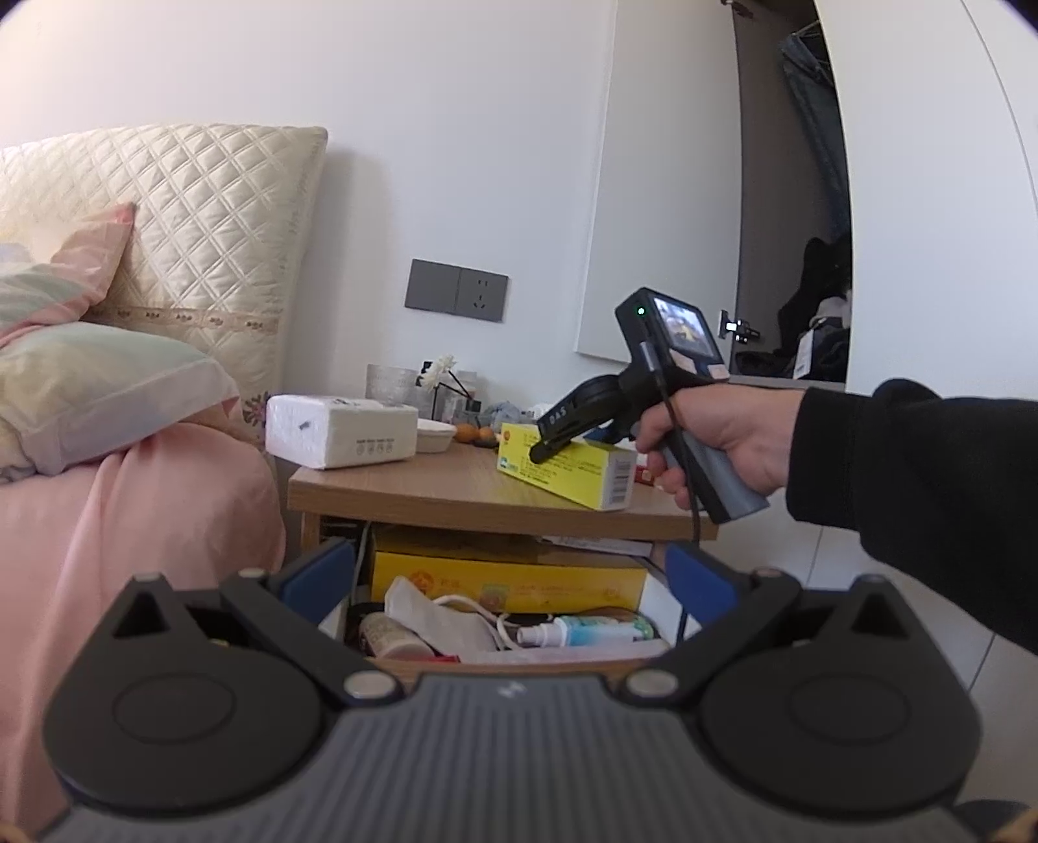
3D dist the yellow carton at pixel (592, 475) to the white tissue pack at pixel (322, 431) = 23.7 cm
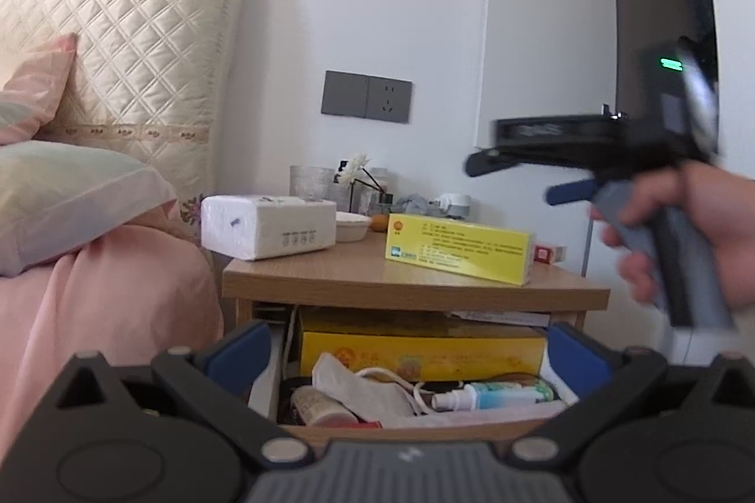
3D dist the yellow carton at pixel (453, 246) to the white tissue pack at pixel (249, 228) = 21.2 cm
